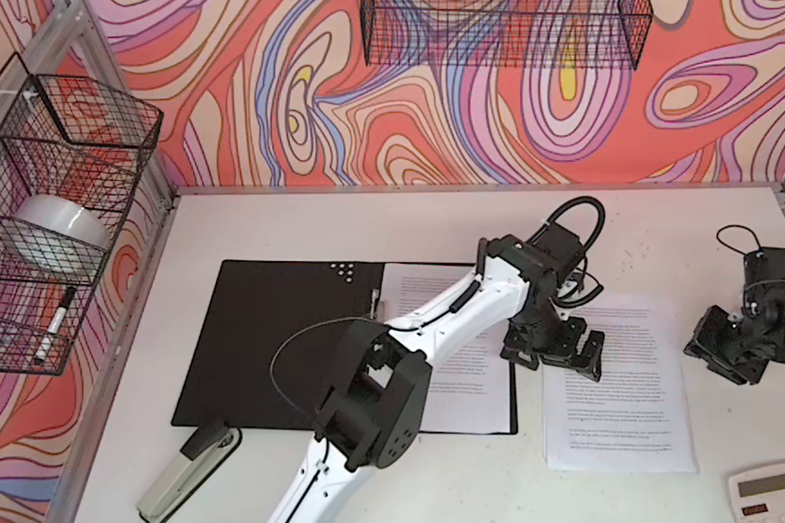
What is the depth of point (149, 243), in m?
1.214
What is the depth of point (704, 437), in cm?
93.0
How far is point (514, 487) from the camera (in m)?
0.882
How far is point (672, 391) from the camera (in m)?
0.981
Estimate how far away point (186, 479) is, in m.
0.864
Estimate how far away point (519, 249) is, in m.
0.779
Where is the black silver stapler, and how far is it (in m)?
(179, 483), 0.846 m
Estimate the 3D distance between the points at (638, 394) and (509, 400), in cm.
19.3
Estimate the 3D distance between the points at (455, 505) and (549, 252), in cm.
35.3
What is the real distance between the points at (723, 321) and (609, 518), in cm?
30.3
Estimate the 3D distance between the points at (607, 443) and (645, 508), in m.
0.098
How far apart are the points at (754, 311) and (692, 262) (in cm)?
39.4
